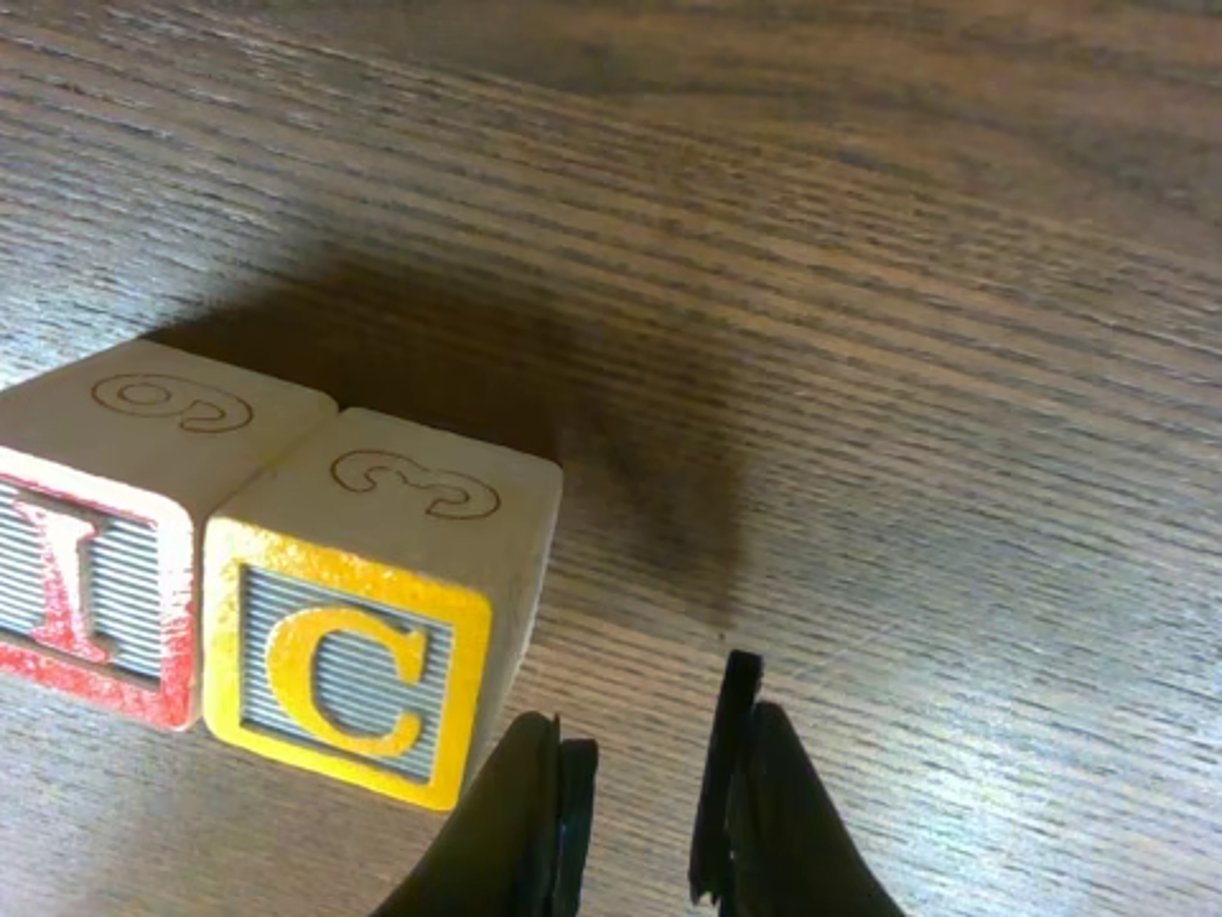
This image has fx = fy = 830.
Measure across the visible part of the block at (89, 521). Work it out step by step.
Physical span ≈ 4.1 cm
Opposite edges: (34, 679), (153, 343)
Span in the image = √((153 - 34)² + (679 - 343)²) = 356 px
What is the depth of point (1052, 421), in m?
0.089
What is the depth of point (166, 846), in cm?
15.0
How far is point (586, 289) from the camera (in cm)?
9.3
